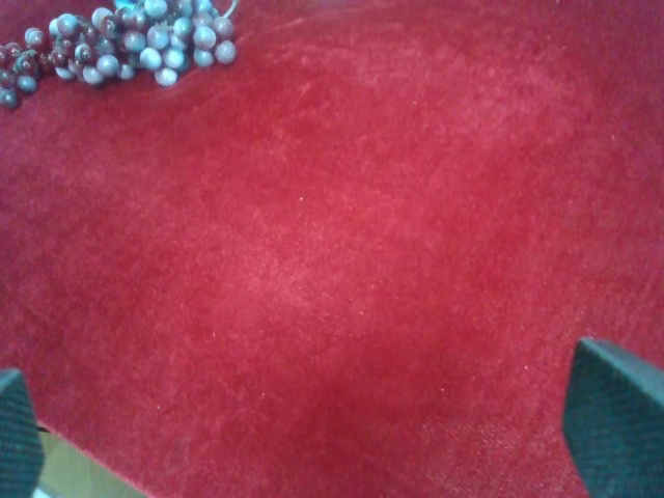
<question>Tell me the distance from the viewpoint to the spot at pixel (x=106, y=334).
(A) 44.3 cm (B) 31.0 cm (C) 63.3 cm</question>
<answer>(A) 44.3 cm</answer>
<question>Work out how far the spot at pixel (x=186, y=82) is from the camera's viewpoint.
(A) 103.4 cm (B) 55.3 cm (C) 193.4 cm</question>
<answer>(B) 55.3 cm</answer>
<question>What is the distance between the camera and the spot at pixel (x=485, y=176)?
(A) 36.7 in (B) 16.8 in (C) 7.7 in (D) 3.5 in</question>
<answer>(B) 16.8 in</answer>
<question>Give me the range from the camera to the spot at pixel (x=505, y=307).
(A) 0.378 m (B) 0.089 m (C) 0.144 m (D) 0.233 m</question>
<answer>(A) 0.378 m</answer>
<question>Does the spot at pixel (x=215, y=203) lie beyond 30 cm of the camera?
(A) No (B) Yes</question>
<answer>(B) Yes</answer>
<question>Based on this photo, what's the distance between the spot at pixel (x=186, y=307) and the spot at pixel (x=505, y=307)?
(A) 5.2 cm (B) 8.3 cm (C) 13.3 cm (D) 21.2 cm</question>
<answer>(D) 21.2 cm</answer>
